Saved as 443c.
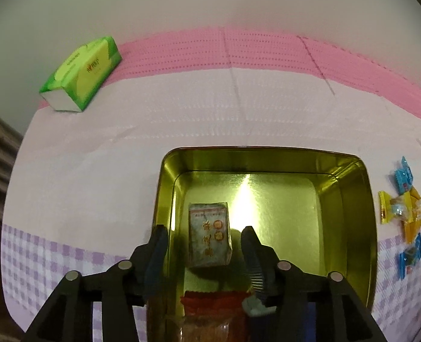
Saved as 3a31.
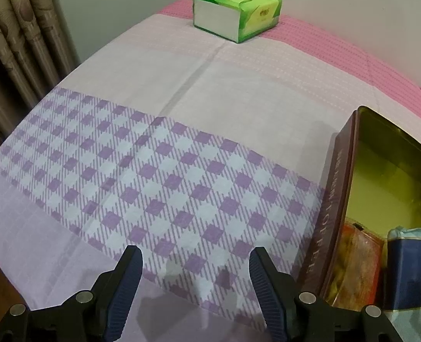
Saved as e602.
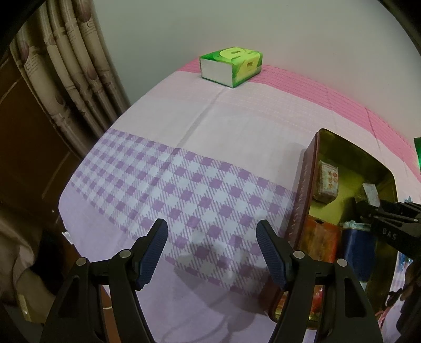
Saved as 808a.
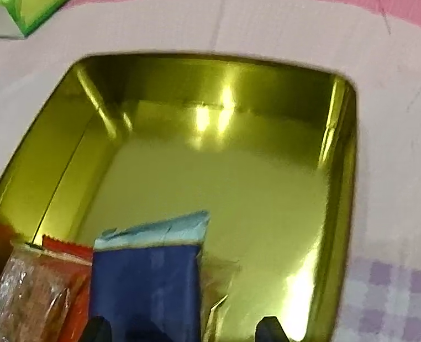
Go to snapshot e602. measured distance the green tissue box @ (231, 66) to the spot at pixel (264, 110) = 0.117 meters
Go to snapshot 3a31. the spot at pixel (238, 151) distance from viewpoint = 0.220 meters
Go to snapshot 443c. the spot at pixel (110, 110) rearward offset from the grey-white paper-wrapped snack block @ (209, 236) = 0.092 meters
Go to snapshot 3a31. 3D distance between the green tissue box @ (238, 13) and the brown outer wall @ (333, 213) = 0.300 meters
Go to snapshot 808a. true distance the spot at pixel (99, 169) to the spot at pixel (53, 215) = 0.051 meters
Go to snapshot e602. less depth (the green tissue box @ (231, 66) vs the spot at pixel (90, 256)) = The spot at pixel (90, 256)
